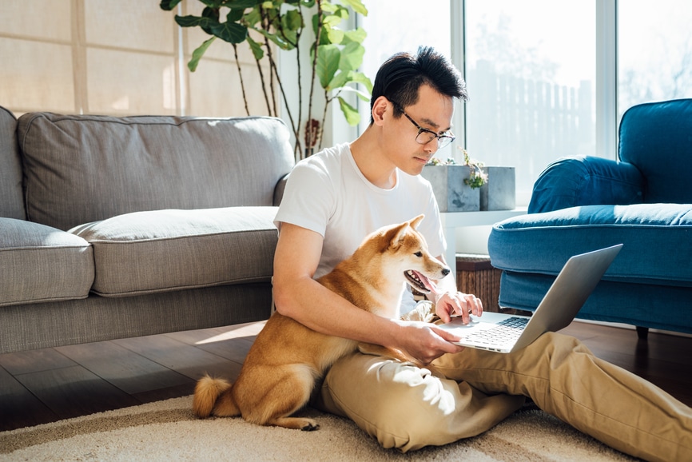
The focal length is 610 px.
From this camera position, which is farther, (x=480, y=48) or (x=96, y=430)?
(x=480, y=48)

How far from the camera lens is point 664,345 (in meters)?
2.33

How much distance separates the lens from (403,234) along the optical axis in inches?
56.2

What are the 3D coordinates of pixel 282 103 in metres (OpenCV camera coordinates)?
(-0.47, -0.94, 4.46)

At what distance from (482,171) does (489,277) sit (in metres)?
0.52

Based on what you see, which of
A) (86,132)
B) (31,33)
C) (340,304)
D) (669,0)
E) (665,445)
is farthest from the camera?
(31,33)

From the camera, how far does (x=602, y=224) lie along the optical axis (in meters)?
1.75

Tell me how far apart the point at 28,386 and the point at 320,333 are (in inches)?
45.7

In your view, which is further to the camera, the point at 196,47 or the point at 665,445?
the point at 196,47

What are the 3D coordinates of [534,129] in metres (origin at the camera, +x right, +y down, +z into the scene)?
(1.08, -0.58, 3.45)

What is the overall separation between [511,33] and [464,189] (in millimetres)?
1229

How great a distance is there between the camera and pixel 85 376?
6.82ft

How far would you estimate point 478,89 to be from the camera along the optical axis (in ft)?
12.3

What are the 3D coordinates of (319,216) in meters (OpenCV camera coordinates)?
(-0.06, -0.04, 1.46)

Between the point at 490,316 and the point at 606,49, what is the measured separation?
2.08 metres

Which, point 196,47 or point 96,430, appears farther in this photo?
point 196,47

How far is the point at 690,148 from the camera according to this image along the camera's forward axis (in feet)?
7.43

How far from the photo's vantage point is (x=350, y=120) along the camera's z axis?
3797 mm

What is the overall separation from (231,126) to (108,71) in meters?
1.69

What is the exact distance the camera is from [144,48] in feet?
12.9

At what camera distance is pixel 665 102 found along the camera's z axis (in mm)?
2395

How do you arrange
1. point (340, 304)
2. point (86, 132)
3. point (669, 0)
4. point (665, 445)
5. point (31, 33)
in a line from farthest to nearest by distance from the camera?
point (31, 33) → point (669, 0) → point (86, 132) → point (340, 304) → point (665, 445)

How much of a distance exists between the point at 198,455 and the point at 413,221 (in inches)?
28.8
